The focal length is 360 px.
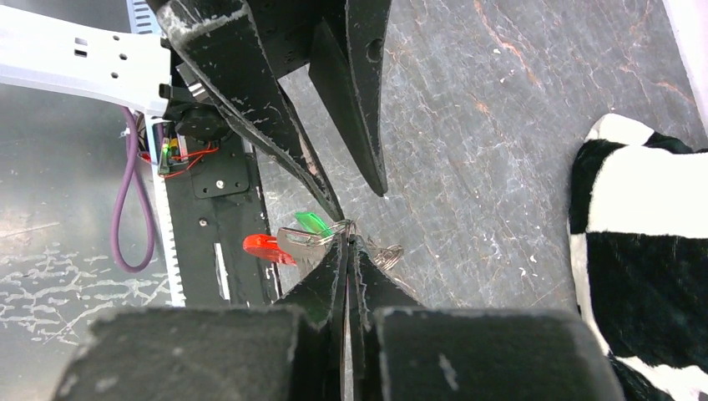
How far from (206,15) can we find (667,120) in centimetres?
72.4

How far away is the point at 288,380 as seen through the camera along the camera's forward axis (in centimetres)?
3.4

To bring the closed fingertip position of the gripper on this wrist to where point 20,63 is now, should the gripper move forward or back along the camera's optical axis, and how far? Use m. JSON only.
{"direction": "forward", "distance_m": 0.126}

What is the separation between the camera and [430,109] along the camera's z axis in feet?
1.71

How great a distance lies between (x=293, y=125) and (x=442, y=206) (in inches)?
15.46

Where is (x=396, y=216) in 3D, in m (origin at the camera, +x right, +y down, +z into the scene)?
(0.060, 0.020, 0.492)

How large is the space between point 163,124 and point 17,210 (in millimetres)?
194

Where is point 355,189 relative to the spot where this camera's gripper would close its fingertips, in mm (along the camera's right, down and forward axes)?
(6, -34, 340)

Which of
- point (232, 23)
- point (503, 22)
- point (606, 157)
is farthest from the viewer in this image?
point (503, 22)

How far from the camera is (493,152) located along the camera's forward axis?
0.52 metres

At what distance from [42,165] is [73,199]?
0.186 feet

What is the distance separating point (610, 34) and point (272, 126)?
26.53 inches

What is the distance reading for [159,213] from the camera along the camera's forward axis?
45.0cm

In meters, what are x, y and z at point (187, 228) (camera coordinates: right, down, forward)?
(-0.207, 0.034, 0.452)

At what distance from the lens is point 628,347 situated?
42.5 cm

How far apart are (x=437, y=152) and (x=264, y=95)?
1.377ft

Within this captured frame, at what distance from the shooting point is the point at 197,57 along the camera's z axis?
3.76 inches

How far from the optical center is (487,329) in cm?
3.2

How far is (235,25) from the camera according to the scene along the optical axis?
0.309 feet

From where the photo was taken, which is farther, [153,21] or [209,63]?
[153,21]

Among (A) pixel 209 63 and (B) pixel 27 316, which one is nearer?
(A) pixel 209 63

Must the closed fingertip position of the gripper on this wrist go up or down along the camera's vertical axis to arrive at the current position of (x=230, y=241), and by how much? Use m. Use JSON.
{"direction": "down", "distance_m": 0.033}

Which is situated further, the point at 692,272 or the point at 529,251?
the point at 529,251

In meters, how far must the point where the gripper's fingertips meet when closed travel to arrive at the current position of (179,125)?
0.30

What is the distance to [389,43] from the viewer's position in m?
0.53

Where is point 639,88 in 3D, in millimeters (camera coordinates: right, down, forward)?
(459, -181, 571)

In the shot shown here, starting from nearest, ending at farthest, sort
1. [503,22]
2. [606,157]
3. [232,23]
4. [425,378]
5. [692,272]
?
[425,378]
[232,23]
[692,272]
[606,157]
[503,22]
